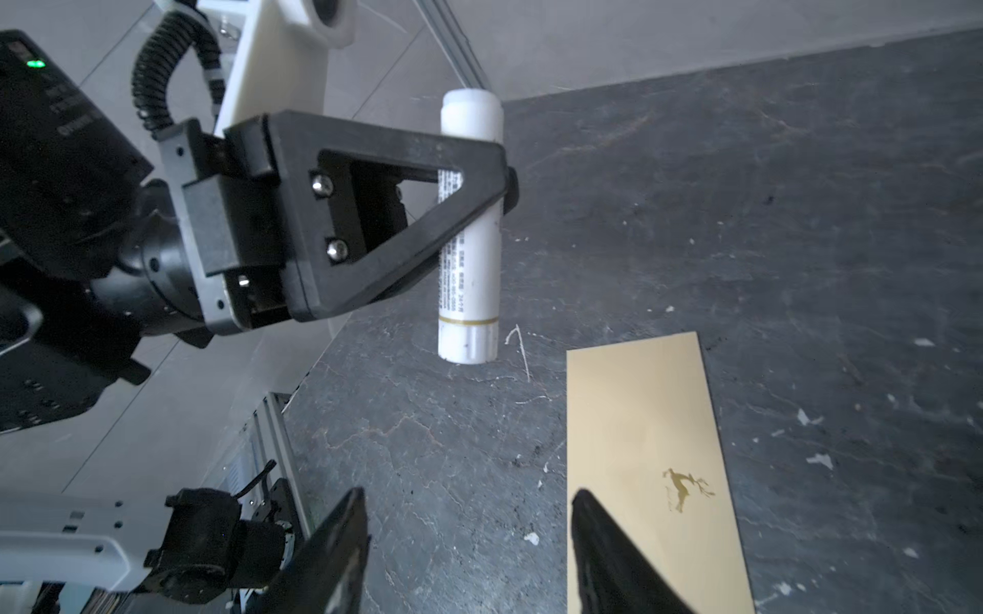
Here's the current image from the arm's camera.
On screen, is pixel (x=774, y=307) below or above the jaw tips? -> above
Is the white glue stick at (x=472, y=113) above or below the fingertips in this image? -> above
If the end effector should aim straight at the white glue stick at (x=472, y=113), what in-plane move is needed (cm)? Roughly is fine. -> right: 0 centimeters, then up: 9 centimeters
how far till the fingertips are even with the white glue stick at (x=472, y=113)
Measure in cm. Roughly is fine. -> 7 centimeters
